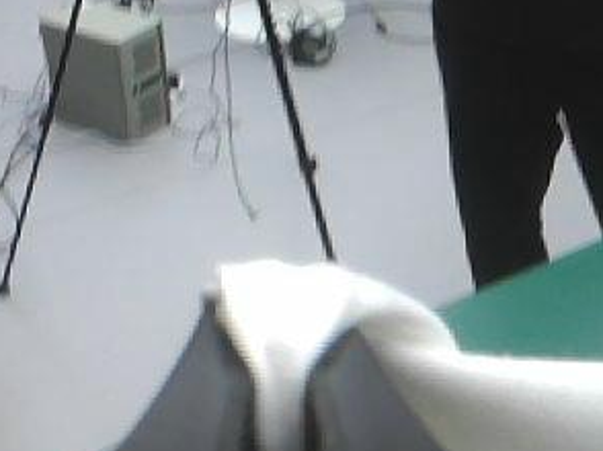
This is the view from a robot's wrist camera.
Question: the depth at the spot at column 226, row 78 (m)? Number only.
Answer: 3.49

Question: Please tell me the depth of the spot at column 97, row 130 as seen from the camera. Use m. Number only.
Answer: 3.24

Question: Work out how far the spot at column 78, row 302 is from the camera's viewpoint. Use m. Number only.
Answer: 2.52

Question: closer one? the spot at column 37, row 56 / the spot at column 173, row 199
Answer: spot at column 173, row 199

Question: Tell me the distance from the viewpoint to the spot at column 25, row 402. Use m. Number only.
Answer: 2.25

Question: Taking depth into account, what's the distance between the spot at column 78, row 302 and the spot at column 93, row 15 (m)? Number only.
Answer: 1.06

